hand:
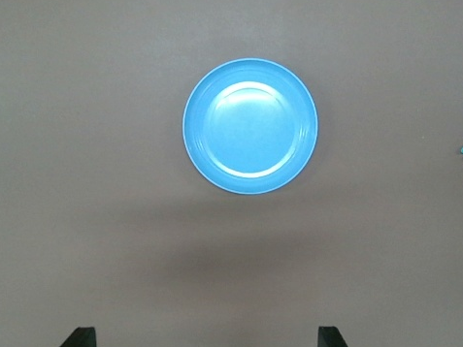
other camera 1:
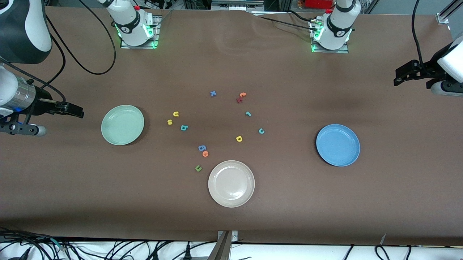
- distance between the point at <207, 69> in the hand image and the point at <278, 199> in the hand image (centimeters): 23
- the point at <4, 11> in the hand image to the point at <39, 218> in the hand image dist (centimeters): 31
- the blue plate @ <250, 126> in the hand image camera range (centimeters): 57
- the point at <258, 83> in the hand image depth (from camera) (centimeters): 56
